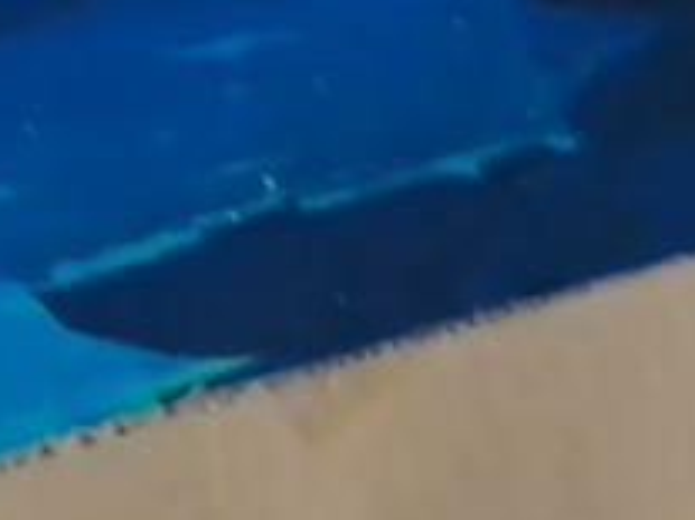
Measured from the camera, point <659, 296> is 310 millimetres away.
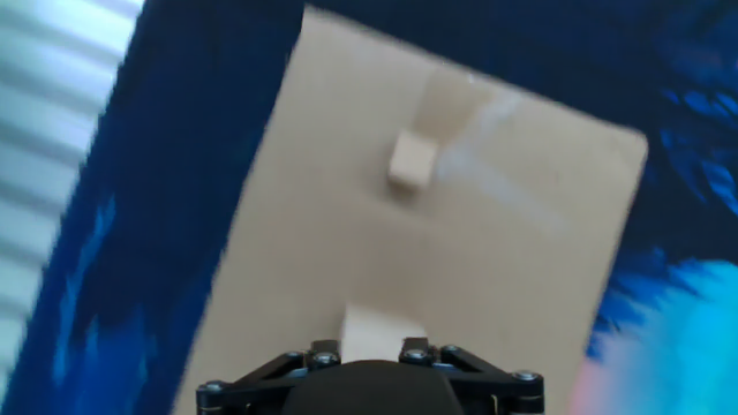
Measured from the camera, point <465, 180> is 414 millimetres away.
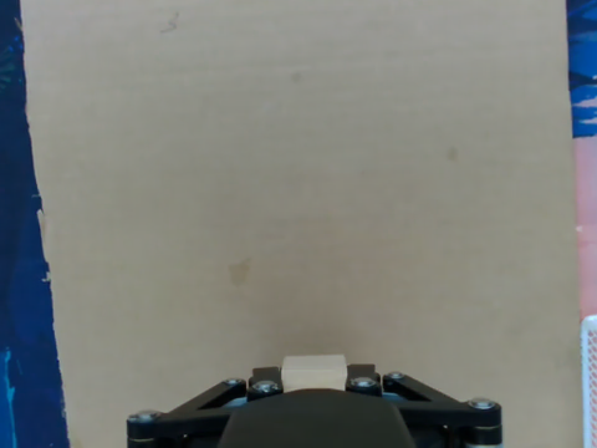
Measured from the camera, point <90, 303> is 315 millimetres away.
